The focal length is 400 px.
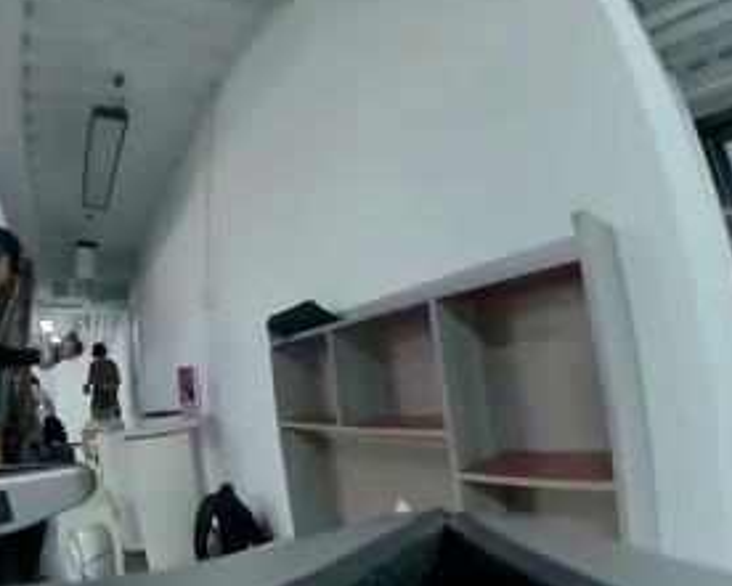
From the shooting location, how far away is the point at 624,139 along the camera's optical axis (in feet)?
1.58

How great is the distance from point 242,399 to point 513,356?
127.6 centimetres

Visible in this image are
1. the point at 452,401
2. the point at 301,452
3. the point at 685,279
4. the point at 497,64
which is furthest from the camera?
the point at 301,452

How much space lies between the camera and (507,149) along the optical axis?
25.41 inches

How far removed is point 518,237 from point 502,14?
455 millimetres

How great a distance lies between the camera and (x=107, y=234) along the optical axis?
391.3cm

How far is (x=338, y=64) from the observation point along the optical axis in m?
1.13

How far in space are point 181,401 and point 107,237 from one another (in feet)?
9.70

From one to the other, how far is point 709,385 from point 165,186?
12.176 ft

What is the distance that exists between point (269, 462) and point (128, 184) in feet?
9.10

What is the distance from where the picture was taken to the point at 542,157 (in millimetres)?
590

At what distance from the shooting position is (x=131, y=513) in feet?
6.18

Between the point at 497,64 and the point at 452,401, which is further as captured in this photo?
the point at 497,64

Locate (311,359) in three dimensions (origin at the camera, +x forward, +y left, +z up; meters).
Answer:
(1.140, 0.158, -0.188)

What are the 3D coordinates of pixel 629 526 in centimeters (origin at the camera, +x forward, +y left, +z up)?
(34.9, -29.3, -27.2)

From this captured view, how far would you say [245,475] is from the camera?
1.61m

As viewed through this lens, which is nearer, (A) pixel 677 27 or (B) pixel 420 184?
(B) pixel 420 184

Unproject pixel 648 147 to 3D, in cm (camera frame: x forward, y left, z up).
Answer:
(45.3, -38.6, 21.3)

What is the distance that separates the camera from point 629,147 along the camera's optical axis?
0.47m

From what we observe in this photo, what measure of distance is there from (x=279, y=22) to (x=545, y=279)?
1.69 metres

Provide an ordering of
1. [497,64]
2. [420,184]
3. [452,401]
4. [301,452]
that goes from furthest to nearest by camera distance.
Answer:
[301,452] → [420,184] → [497,64] → [452,401]

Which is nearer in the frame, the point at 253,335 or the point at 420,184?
the point at 420,184

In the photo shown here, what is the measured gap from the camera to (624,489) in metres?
0.36
